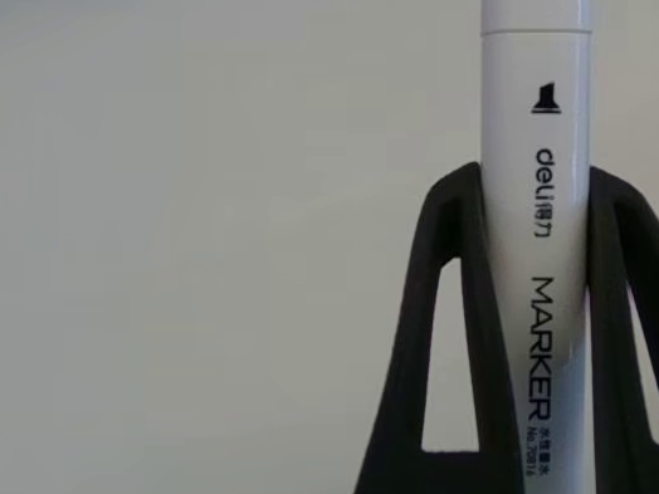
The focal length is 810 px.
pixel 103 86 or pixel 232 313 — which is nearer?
pixel 232 313

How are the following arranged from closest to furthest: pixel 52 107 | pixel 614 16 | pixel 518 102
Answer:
pixel 518 102 → pixel 614 16 → pixel 52 107

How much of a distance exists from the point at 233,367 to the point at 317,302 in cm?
3.3

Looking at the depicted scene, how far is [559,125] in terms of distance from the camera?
0.10 metres

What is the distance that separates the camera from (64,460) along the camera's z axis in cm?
27.6

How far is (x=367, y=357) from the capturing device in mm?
256

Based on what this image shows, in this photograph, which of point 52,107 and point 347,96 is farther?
point 52,107

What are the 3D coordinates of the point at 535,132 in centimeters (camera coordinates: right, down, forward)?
(2.8, -1.5, 10.6)

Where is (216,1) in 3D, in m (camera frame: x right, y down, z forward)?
(-0.038, -0.087, 0.296)

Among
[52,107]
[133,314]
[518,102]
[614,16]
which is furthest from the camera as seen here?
[52,107]

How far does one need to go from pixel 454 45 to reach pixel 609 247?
0.18 metres

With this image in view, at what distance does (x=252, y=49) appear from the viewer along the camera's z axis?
289 mm

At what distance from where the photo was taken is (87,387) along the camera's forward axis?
27.9 cm

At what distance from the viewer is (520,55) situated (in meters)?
0.10

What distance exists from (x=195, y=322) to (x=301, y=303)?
0.04m

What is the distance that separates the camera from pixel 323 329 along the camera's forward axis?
0.860 feet

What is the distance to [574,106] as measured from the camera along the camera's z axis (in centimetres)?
10.5

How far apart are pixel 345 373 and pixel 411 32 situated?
11.6 centimetres

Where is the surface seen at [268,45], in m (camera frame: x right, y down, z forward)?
(-0.020, -0.070, 0.287)

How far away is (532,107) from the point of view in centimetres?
10.5

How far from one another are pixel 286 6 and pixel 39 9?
92 millimetres

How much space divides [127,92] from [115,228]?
48mm

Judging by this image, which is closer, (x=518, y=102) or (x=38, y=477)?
(x=518, y=102)
